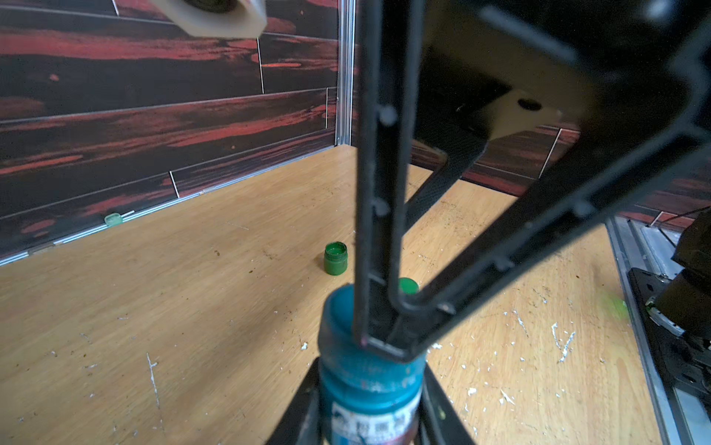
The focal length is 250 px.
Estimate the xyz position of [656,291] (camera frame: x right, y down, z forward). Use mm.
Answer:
(426, 90, 361)

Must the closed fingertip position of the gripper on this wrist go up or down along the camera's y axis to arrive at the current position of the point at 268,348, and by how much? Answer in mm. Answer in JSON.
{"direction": "down", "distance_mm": 70}

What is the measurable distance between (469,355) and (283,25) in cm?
67.9

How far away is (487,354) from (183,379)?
0.308 m

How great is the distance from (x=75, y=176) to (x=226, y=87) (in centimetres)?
27.7

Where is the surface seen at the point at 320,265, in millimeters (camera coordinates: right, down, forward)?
(-64, 55, 362)

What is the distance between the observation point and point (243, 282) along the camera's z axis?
0.327 m

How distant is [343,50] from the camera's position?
2.328 ft

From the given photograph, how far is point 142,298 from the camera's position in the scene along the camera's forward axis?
0.977 feet

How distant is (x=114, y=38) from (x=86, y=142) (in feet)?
0.481

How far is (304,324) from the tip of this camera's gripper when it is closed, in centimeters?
20.9

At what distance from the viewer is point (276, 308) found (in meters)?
0.299

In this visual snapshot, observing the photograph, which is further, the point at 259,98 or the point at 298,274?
the point at 259,98

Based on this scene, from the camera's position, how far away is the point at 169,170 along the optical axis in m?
0.470

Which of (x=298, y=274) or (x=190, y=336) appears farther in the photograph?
(x=298, y=274)

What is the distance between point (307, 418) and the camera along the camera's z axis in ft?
0.220

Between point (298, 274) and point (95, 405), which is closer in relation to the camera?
point (95, 405)

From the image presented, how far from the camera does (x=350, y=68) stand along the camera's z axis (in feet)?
2.402

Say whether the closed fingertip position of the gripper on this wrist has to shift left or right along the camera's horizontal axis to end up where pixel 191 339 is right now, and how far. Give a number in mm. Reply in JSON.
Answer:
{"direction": "left", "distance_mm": 182}

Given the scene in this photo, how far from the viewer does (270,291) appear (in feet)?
1.044

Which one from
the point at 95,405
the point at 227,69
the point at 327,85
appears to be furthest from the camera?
the point at 327,85

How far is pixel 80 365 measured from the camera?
0.235 meters

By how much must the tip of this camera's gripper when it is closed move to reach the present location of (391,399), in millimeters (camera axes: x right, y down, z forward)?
(7, -9, -32)

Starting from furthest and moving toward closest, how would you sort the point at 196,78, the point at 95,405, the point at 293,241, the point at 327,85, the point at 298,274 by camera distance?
the point at 327,85 > the point at 196,78 > the point at 293,241 > the point at 298,274 > the point at 95,405

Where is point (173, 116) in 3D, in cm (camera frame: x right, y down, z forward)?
(-34.2, -18.1, 44.4)

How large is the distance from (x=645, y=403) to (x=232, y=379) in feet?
1.334

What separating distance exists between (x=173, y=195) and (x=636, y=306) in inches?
31.16
